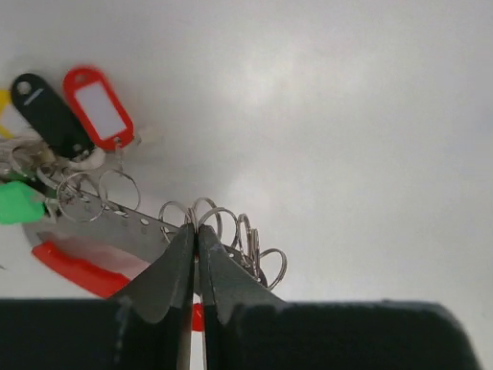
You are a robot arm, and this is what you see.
Q: Which would a vertical shutter slit moving right-to-left across the frame expose last, the green tag @ (11, 203) or the red crescent grip @ (101, 282)?
[A] the red crescent grip
[B] the green tag
A: B
Q: If I exchange the positions of the green tag @ (11, 203) and the red crescent grip @ (101, 282), which way does the green tag @ (11, 203) travel in this photo, left or right?
[A] left
[B] right
A: B
Q: Is the black tag @ (35, 100) more or less of a hazard to an arm working on the right side of the view than to one on the left?
[A] more
[B] less
A: B
Q: Does moving the black tag @ (35, 100) to the image centre require increasing its x-coordinate?
[A] no
[B] yes
A: B
